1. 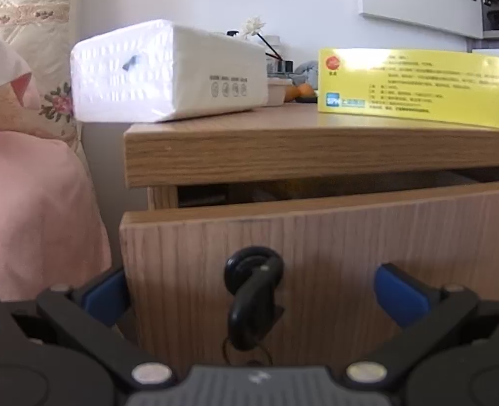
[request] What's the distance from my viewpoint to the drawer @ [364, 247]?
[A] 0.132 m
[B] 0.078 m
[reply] A
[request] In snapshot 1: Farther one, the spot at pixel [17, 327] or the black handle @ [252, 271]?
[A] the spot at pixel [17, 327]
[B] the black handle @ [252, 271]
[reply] B
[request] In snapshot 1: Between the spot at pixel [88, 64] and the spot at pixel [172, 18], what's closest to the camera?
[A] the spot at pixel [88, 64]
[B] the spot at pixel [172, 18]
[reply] A
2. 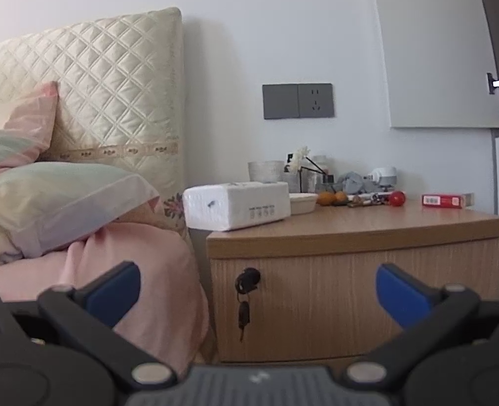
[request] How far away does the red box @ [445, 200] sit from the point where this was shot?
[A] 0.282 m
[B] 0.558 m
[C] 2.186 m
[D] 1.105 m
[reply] B
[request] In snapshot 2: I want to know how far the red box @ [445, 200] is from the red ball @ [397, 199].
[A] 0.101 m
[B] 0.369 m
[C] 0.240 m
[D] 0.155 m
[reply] A
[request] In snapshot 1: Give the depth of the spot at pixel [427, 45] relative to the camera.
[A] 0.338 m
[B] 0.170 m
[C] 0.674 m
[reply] C
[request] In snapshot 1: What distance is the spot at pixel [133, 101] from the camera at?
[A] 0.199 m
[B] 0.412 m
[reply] A
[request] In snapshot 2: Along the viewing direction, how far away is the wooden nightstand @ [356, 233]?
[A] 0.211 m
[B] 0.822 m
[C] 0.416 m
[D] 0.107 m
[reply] C
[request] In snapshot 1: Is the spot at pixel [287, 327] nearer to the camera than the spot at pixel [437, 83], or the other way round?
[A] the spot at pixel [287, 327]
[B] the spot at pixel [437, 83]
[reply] A
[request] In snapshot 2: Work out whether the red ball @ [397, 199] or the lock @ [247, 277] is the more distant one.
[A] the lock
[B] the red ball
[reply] B
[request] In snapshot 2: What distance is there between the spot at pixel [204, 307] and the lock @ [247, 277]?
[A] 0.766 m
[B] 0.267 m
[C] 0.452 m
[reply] B
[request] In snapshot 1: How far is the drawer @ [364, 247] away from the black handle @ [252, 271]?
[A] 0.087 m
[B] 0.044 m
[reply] B
